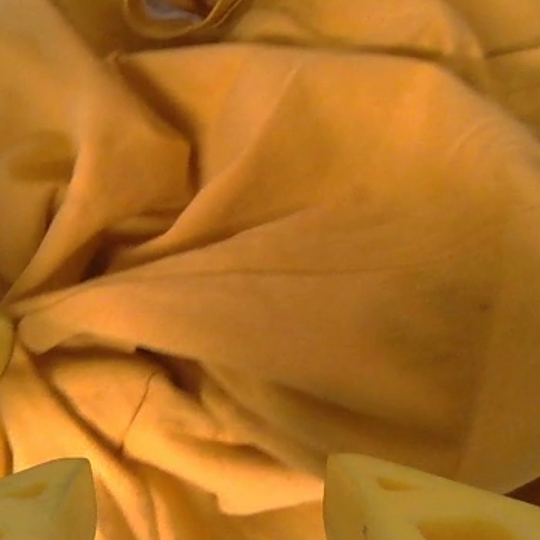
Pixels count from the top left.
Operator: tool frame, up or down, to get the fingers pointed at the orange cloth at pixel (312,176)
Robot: up
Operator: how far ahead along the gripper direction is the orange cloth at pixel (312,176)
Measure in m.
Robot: 0.089 m
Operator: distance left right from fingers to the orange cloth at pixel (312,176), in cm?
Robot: 3.0 cm to the right
